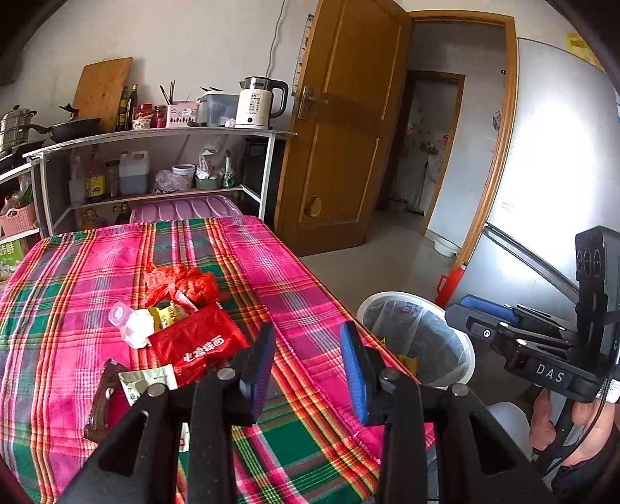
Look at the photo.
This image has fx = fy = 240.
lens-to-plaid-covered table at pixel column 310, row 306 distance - 324 mm
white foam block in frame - 0
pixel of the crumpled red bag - column 182, row 281
